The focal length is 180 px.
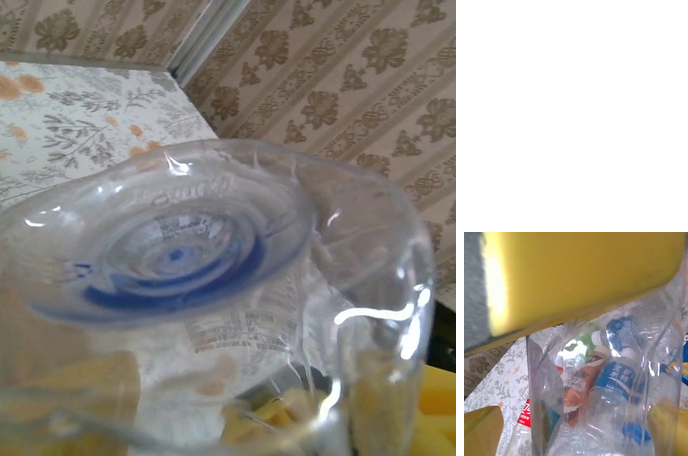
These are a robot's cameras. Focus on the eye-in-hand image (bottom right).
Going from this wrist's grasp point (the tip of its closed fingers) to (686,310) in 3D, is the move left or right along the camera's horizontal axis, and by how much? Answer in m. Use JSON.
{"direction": "right", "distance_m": 0.208}

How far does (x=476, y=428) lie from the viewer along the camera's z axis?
6.9cm

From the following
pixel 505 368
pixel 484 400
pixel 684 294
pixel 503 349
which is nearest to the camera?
pixel 684 294

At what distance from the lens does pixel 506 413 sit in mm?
441

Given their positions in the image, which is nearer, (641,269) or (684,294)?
(641,269)

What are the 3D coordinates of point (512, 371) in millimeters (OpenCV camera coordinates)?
(-189, 82, 537)

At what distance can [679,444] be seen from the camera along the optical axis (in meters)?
0.069

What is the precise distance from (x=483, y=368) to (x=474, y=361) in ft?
0.134

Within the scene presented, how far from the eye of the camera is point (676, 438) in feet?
0.233

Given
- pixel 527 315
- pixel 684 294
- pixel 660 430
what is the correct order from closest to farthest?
pixel 527 315, pixel 660 430, pixel 684 294

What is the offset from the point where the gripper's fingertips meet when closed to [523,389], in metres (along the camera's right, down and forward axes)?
(-0.135, 0.081, 0.369)

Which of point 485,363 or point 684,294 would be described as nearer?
point 684,294

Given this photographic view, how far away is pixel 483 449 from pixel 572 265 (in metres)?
0.082

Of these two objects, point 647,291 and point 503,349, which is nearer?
point 647,291

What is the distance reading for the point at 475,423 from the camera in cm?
7.0

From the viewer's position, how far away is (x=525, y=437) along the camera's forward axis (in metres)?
0.370

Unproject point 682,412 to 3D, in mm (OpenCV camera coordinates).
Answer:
(46, 30, 78)

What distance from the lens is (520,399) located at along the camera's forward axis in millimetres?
445

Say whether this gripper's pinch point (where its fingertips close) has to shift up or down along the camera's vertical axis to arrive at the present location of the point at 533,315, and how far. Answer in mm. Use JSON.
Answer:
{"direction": "up", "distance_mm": 40}

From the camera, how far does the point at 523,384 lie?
474 millimetres

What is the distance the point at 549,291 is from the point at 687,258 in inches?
19.80

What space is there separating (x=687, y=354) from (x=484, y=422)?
0.241 metres

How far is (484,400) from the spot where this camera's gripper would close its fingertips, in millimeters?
524

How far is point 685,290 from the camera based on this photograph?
1.199 feet

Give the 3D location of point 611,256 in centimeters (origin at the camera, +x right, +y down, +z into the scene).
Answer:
(0.6, -1.5, 3.1)

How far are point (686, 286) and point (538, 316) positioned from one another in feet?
1.413
